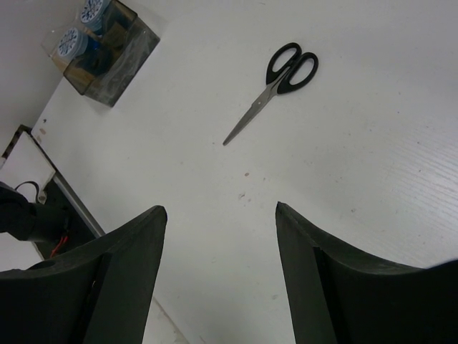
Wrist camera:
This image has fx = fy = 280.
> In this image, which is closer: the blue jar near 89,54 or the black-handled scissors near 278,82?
The black-handled scissors.
